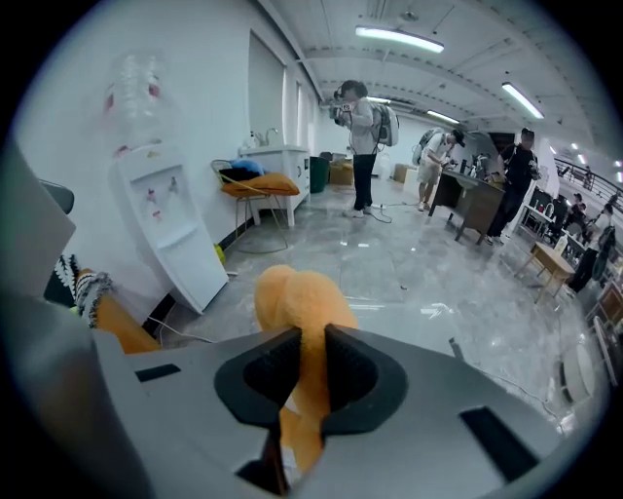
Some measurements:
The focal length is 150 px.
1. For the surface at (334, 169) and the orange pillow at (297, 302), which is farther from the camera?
the surface at (334, 169)
